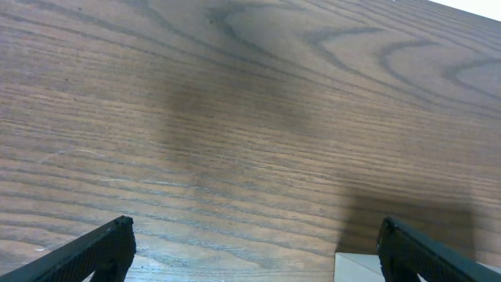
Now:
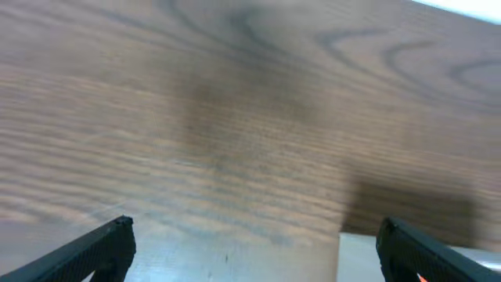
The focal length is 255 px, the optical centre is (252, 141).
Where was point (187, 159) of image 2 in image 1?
[162, 178]
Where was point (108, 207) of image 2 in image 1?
[70, 237]
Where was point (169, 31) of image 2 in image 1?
[139, 32]
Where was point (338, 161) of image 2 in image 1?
[331, 173]
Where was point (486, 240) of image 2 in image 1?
[487, 252]
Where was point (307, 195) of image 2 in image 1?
[298, 212]
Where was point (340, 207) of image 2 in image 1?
[335, 224]
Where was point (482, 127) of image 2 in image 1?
[480, 130]
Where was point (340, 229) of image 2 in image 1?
[335, 249]
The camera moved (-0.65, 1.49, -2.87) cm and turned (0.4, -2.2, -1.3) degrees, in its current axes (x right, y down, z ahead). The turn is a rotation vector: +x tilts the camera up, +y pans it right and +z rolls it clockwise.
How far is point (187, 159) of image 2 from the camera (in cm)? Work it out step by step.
In image 1: (162, 178)
Lens distortion: small
Corrected for the turn = (162, 178) rotated by (-0.4, 2.2, 1.3) degrees = (172, 177)
Shift in y = 177 − 159 = 18 px
Pixels from centre = 177 − 141 = 36 px
Depth = (focal length × move down − pixels from centre × move ahead) ÷ shift = (255 × 1.49 − 36 × (-2.87)) ÷ 18 = (379.95 − (-103.32)) ÷ 18 = 483.27 ÷ 18 = 26.8 cm
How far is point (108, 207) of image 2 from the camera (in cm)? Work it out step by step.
In image 1: (70, 237)
Lens distortion: small
Corrected for the turn = (70, 237) rotated by (-0.4, 2.2, 1.3) degrees = (82, 233)
Shift in x = 82 − 108 = -26 px
Pixels from centre = 82 − 252 = -170 px
Depth = (focal length × move right − pixels from centre × move ahead) ÷ shift = (255 × (-0.65) − (-170) × (-2.87)) ÷ (-26) = (-165.75 − 487.9) ÷ (-26) = -653.65 ÷ (-26) = 25.1 cm
